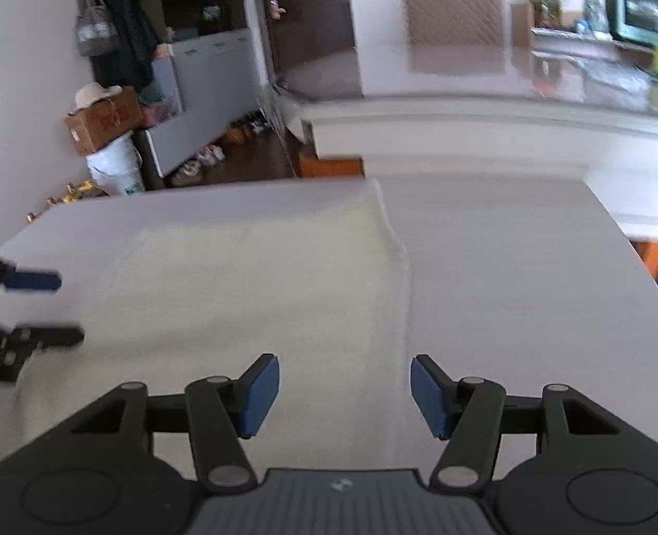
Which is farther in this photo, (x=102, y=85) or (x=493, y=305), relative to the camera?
(x=102, y=85)

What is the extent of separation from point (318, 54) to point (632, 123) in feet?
10.645

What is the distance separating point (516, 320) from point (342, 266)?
0.129m

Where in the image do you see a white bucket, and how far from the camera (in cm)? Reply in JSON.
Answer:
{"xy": [115, 170], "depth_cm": 185.6}

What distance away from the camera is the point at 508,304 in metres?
0.223

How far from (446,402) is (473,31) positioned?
165.4cm

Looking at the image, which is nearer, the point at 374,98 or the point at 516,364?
the point at 516,364

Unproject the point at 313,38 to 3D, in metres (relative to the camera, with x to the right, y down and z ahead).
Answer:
(-0.151, -1.976, 2.936)

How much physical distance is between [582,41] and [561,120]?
1484 millimetres

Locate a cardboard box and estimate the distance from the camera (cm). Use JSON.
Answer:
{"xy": [104, 120], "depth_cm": 171.2}

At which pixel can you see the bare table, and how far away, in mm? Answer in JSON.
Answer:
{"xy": [524, 285], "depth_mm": 236}

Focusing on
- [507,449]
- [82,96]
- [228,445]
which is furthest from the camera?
[82,96]

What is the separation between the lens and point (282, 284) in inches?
10.83

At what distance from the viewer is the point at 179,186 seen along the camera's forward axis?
7.427ft

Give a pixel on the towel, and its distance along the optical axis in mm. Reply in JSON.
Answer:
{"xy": [258, 295], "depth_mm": 268}

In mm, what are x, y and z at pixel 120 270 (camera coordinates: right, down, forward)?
(-196, 2, 329)

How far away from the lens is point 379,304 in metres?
0.243

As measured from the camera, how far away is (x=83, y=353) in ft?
0.788

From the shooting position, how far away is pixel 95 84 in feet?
5.593

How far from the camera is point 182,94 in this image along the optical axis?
7.301 ft

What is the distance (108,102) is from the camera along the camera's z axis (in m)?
1.711
